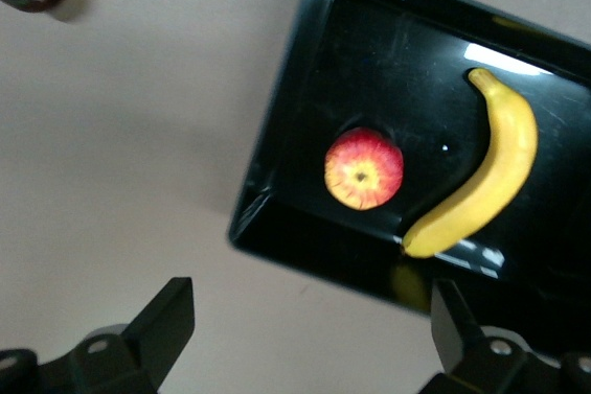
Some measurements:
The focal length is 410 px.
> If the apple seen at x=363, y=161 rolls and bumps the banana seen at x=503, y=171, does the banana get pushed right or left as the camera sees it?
right
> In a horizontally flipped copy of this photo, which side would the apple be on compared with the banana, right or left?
right
